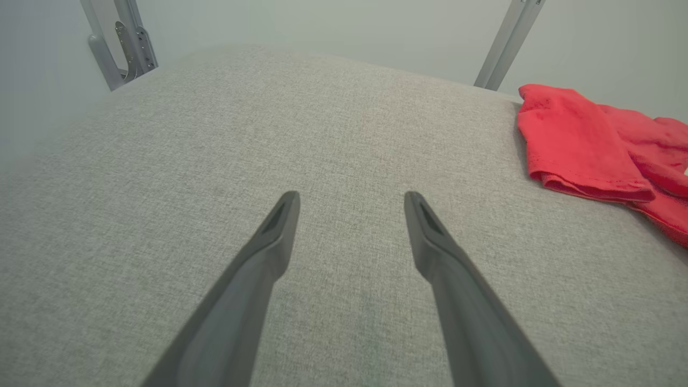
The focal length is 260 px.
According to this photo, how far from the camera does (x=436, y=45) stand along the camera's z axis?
646 millimetres

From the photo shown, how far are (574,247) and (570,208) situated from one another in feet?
0.140

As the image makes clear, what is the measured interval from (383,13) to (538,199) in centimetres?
59.3

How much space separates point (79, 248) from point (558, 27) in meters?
0.881

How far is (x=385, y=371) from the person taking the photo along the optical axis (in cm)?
13.1

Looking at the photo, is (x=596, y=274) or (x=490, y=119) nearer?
(x=596, y=274)

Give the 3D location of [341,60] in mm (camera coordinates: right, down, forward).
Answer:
(-3, -191, 399)

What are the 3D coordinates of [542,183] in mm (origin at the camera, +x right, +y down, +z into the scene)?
(176, -2, 229)

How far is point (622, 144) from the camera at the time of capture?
243 mm

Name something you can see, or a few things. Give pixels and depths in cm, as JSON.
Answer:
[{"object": "shirt", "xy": [580, 144], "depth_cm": 25.1}]

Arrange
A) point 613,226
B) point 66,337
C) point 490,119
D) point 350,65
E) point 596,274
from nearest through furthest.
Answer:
1. point 66,337
2. point 596,274
3. point 613,226
4. point 490,119
5. point 350,65

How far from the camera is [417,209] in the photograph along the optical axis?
0.306ft

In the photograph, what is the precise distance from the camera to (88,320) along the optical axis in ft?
0.423

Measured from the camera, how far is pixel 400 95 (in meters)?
0.320

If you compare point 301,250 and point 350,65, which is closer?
point 301,250

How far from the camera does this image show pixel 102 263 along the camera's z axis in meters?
0.146

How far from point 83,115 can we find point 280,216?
0.289 m

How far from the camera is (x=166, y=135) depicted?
22.2 cm
